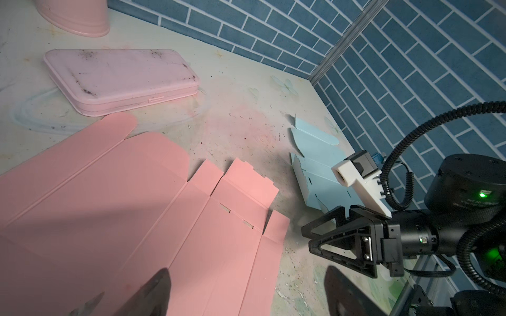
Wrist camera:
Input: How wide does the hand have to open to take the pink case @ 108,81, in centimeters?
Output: roughly 10.1 cm
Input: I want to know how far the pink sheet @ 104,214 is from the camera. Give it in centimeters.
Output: roughly 20.0 cm
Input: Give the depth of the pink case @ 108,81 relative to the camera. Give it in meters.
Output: roughly 0.247 m
